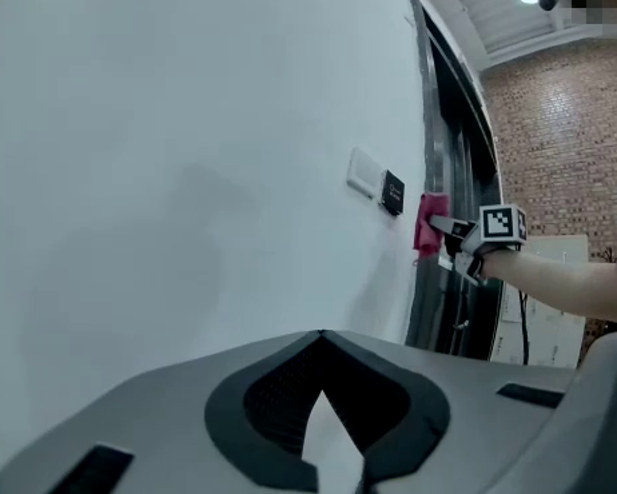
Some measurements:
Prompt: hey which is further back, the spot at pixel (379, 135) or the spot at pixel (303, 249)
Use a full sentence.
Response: When the spot at pixel (379, 135) and the spot at pixel (303, 249) are compared by camera distance, the farther is the spot at pixel (379, 135).

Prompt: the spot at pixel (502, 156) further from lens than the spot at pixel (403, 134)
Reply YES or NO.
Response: YES.

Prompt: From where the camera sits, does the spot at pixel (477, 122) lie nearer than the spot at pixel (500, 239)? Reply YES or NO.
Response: NO.

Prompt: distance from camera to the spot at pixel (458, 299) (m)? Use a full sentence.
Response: The z-distance from the camera to the spot at pixel (458, 299) is 1.051 meters.

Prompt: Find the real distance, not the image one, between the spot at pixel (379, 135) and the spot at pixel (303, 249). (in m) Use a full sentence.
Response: The segment joining the spot at pixel (379, 135) and the spot at pixel (303, 249) has a length of 0.330 meters.

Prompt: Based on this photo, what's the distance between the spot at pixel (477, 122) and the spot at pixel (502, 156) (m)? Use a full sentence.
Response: Taking depth into account, the spot at pixel (477, 122) and the spot at pixel (502, 156) are 1.652 meters apart.

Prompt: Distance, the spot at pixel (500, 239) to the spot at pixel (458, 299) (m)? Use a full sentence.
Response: The real-world distance between the spot at pixel (500, 239) and the spot at pixel (458, 299) is approximately 1.055 meters.

